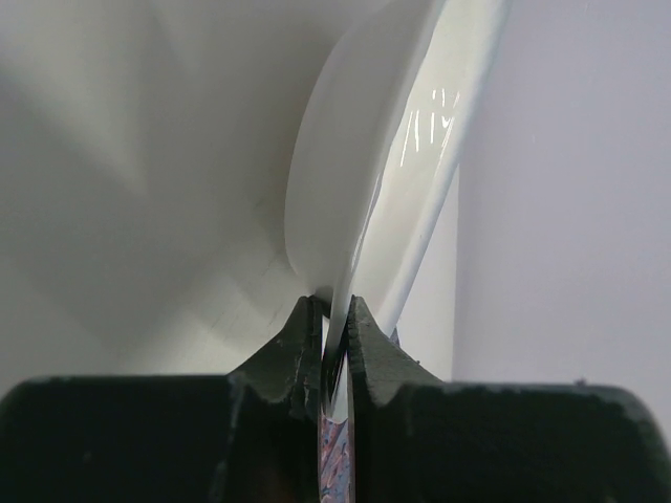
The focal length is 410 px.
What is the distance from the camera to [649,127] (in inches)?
13.83

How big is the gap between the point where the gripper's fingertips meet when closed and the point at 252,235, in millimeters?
42

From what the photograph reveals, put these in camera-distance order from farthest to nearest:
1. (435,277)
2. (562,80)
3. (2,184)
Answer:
(435,277)
(562,80)
(2,184)

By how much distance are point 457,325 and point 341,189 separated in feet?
2.225

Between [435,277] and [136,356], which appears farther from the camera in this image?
[435,277]

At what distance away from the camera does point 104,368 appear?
0.371 ft

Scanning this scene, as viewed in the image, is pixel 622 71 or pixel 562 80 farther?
pixel 562 80

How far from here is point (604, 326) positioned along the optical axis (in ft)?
1.887

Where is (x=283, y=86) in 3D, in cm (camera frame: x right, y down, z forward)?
(-1.9, -6.3, 15.1)

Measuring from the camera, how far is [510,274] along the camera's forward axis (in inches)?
22.75

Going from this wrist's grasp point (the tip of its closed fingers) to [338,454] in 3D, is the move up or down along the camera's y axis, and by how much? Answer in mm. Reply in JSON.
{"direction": "down", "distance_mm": 131}

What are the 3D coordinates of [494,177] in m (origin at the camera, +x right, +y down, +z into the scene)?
(0.179, -0.088, 0.462)

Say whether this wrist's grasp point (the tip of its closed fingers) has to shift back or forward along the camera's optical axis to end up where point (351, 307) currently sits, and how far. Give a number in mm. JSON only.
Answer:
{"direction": "back", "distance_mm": 19}

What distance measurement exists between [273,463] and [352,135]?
0.093 m

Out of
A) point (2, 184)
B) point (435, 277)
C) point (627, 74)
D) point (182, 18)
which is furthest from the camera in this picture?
point (435, 277)

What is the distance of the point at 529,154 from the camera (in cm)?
42.0

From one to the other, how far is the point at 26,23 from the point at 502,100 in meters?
0.393

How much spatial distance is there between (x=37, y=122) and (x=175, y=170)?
3.7cm

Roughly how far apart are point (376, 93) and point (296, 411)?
9.1 cm

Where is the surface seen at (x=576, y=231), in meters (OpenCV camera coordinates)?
(0.277, -0.028, 0.470)

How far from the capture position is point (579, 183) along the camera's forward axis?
0.422 m

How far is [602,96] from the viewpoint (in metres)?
0.349

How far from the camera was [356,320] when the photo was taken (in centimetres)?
11.5

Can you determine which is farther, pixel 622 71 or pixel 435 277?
pixel 435 277

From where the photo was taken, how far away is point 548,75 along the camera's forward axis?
0.355 meters

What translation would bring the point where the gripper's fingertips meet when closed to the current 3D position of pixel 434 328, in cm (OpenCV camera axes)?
(13.0, 7.8, 39.1)
